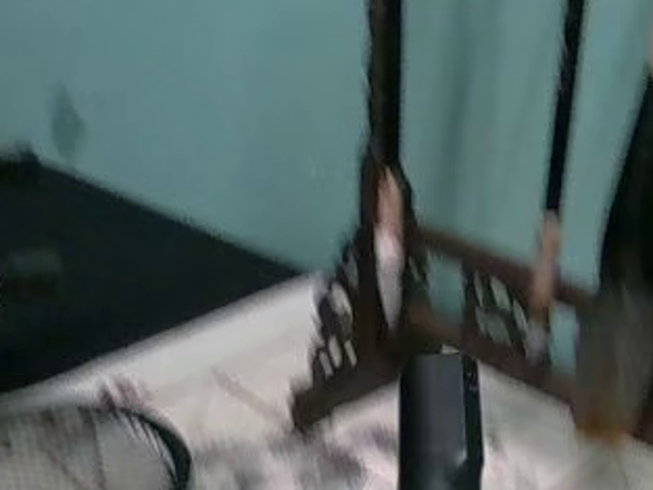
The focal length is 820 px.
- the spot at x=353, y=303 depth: 41.2 cm.
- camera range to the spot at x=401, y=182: 37.4 cm.
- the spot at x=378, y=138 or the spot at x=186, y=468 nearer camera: The spot at x=186, y=468.
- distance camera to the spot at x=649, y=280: 27.3 cm.
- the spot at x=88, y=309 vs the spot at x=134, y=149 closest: The spot at x=88, y=309.
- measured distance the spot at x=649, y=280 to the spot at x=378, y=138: 14.3 cm.
